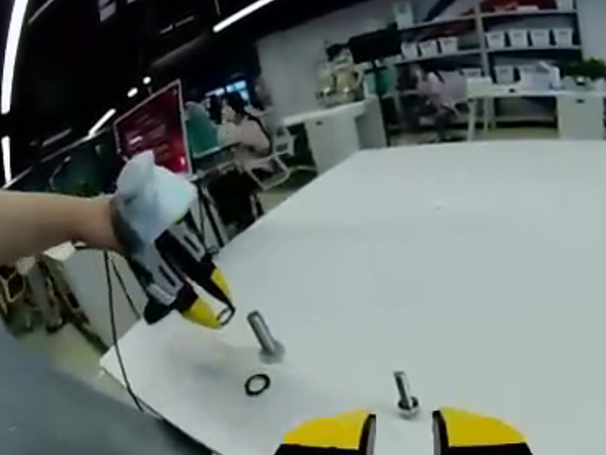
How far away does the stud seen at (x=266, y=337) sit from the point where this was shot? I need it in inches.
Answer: 16.9in
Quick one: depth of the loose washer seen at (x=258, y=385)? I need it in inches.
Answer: 15.5in
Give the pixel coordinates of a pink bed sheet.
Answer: No pink bed sheet in view, so I can't say.
